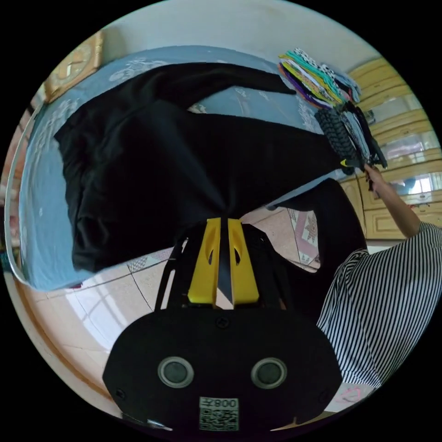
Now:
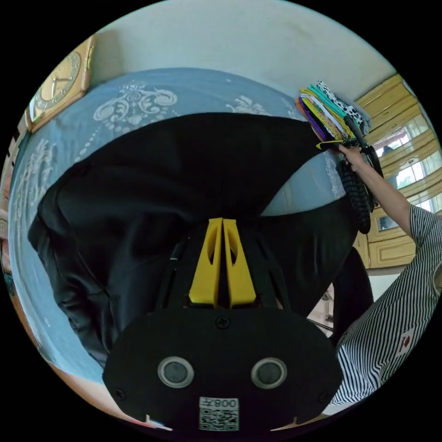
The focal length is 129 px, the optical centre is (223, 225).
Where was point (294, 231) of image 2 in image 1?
[250, 128]
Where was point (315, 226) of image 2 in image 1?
[276, 133]
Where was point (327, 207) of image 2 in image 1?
[294, 129]
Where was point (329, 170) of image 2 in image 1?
[303, 113]
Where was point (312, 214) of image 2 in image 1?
[272, 125]
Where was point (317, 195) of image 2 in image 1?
[282, 119]
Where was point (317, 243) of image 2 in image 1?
[279, 145]
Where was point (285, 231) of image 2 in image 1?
[240, 125]
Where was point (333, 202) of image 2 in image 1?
[303, 130]
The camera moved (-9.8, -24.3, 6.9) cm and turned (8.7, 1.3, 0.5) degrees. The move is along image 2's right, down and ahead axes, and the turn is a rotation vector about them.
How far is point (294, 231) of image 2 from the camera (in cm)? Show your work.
In image 1: (250, 128)
Lens distortion: too large to triangulate
Depth by eye ~ 27.4 cm
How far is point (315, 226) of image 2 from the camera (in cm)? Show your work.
In image 1: (276, 133)
Lens distortion: too large to triangulate
Depth by eye ~ 30.6 cm
